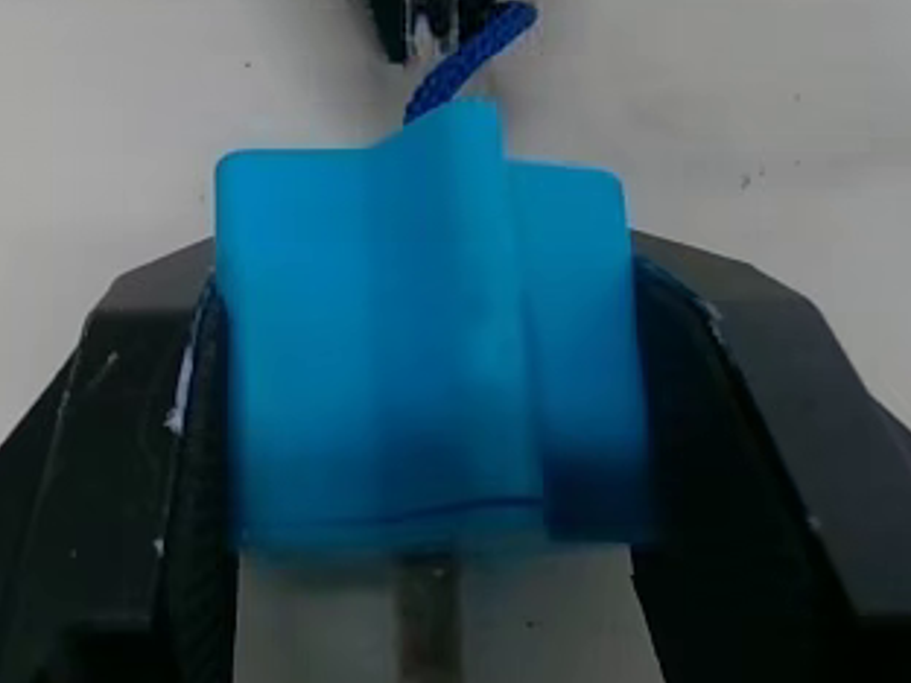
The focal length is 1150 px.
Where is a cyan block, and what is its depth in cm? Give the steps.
Pixel: (427, 342)
Edges: (412, 118), (447, 555)
Size in the image = sqrt((447 - 412)^2 + (555 - 118)^2) = 438 px
True size: about 3.1 cm
Depth = focal length * true size / size in the image = 1150 * 3.1 / 438 = 8.1 cm
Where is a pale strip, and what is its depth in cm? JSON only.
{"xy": [424, 675], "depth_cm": 9.0}
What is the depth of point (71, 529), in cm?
6.2
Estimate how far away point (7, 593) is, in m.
0.060
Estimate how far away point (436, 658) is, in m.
0.091
